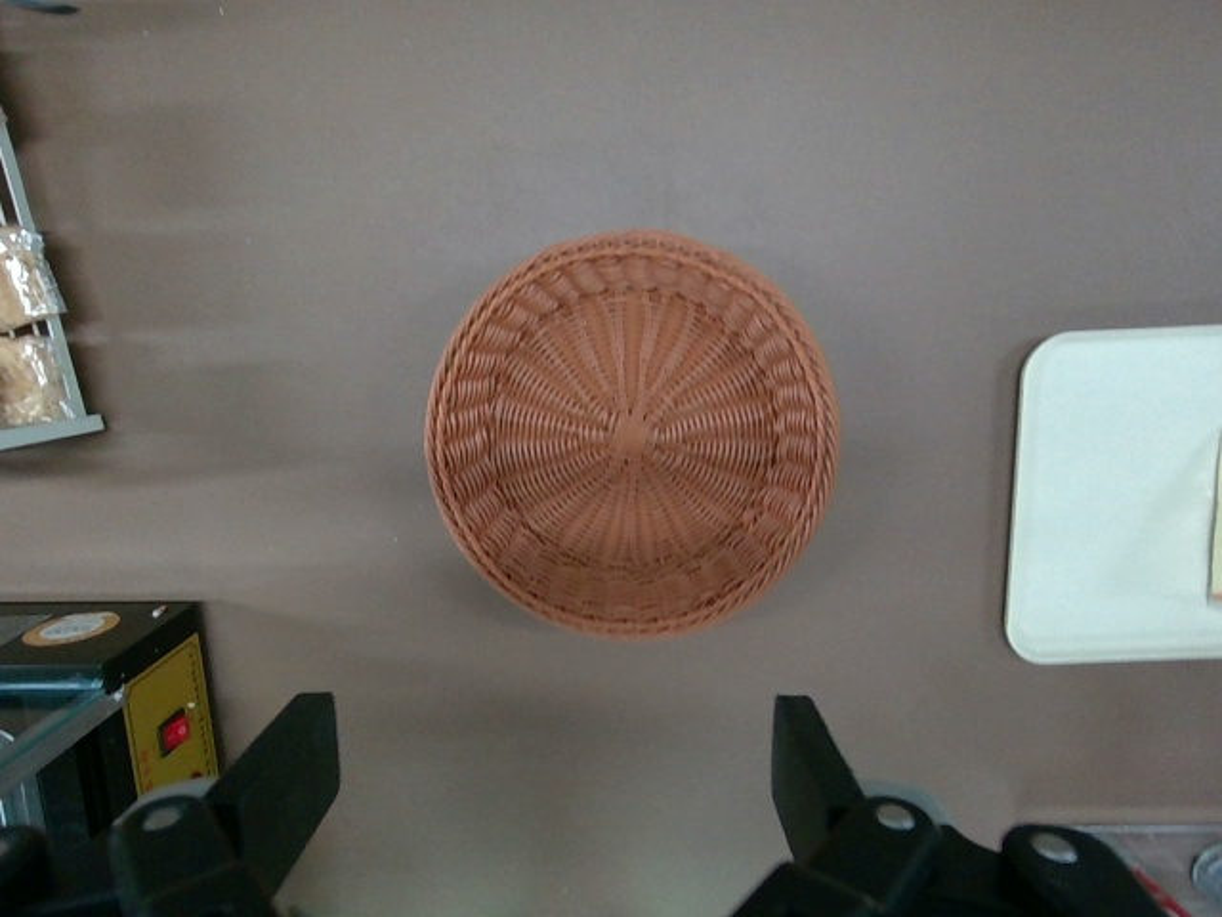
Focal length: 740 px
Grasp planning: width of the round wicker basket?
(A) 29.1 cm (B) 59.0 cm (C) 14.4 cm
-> (A) 29.1 cm
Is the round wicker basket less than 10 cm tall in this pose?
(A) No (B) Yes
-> (B) Yes
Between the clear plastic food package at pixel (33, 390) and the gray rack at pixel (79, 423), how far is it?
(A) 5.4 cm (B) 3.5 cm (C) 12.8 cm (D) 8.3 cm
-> (B) 3.5 cm
